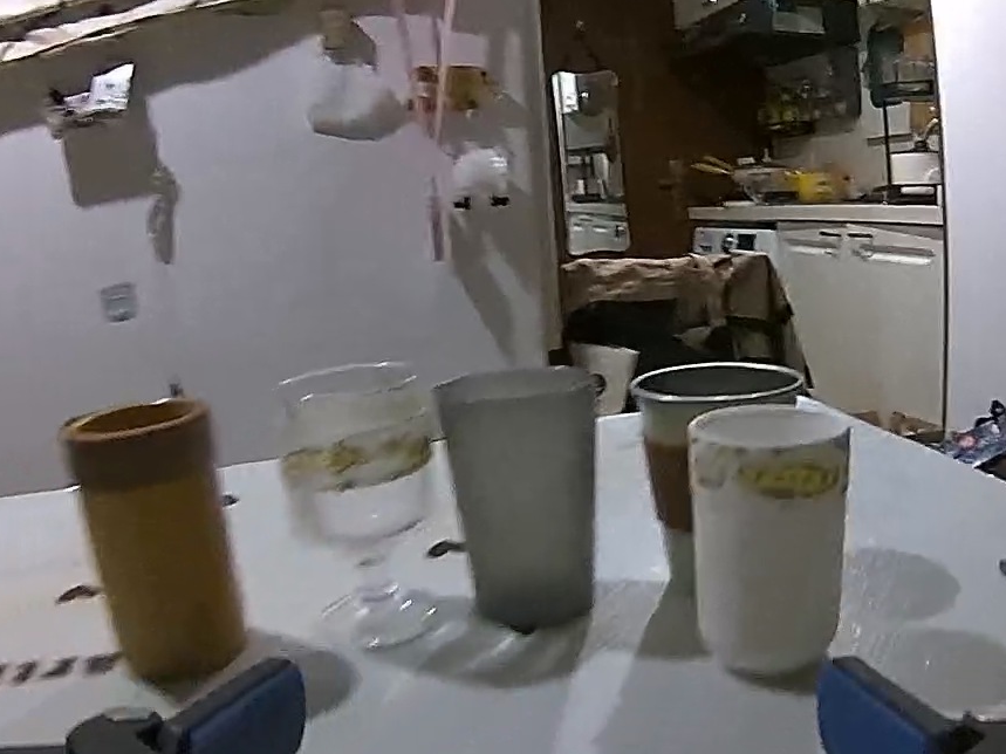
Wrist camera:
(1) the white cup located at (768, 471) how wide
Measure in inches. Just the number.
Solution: 2.3
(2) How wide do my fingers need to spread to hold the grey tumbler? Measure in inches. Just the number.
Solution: 2.5
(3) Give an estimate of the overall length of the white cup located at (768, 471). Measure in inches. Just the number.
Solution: 4.3
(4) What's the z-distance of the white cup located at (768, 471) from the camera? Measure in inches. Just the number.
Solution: 12.2
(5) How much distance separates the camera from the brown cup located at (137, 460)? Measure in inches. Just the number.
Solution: 13.3
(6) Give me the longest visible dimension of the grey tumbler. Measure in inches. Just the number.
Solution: 4.8
